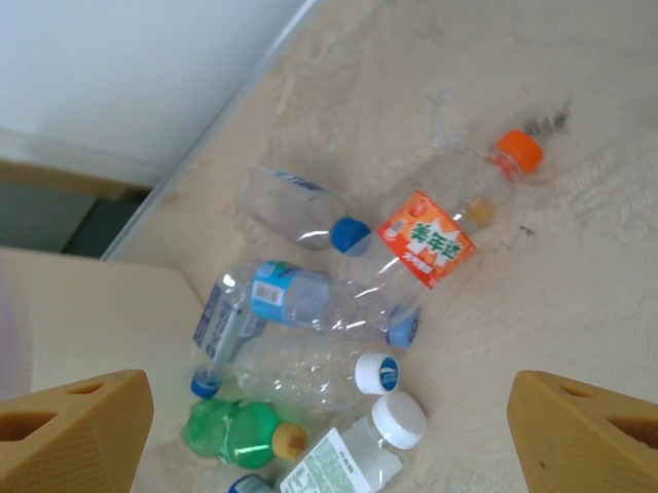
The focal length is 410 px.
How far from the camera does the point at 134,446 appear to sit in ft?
0.290

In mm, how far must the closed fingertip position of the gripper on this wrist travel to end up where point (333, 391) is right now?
236

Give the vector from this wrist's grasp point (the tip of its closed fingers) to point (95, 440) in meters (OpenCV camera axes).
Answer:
(-0.044, 0.003, -0.019)

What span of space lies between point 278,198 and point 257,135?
0.510 ft

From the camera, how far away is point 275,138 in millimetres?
473

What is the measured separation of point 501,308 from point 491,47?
7.75 inches

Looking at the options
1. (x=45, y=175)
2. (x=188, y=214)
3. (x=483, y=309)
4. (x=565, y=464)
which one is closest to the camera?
(x=565, y=464)

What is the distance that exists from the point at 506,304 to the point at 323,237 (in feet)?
0.501

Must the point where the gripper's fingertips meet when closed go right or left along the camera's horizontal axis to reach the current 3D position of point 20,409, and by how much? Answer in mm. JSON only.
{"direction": "left", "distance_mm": 56}

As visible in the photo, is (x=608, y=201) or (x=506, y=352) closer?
(x=608, y=201)

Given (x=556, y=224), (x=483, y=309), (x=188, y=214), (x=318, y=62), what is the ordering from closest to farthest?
(x=556, y=224) → (x=483, y=309) → (x=318, y=62) → (x=188, y=214)

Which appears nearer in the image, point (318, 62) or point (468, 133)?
point (468, 133)

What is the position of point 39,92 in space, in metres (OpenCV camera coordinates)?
(-0.388, -0.204, 0.542)

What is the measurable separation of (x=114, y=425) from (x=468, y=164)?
11.46 inches

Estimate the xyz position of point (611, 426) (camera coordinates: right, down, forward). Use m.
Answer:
(0.047, 0.030, 0.066)

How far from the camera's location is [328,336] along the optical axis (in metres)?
0.330

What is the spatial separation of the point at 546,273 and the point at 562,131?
9.5cm

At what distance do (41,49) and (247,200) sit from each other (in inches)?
13.37

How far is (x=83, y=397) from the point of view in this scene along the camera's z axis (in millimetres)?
76

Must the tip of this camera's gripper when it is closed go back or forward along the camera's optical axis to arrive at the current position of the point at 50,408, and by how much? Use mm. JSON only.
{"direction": "back", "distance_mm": 21}

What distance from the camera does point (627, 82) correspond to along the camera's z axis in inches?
9.72

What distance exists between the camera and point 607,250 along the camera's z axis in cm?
24.6

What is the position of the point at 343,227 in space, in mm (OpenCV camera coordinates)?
(14, -14, 335)

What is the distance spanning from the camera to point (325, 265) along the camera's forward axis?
40.0 cm

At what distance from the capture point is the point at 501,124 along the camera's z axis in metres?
0.296

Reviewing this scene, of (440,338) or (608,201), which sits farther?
(440,338)

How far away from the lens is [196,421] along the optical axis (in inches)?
17.05
